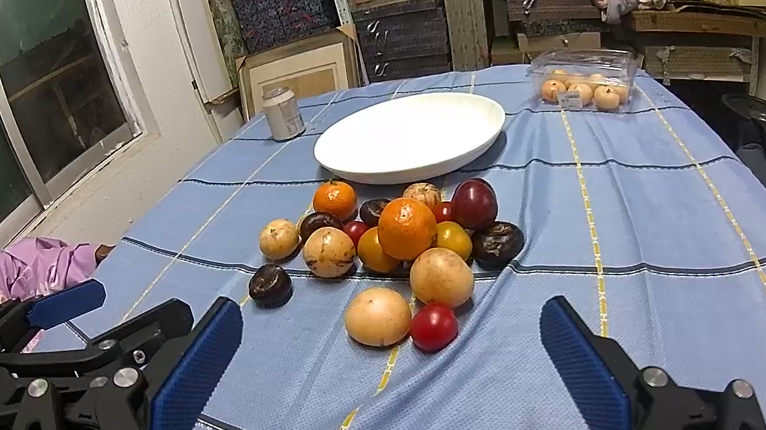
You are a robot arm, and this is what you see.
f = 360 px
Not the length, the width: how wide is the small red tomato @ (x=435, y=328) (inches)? 1.3 inches
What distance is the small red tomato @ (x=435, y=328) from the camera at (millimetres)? 226 millimetres
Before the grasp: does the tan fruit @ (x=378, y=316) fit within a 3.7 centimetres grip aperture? No
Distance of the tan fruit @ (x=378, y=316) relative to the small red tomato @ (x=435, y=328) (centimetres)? 4.0 centimetres
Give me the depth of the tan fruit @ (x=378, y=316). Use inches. 9.4 inches
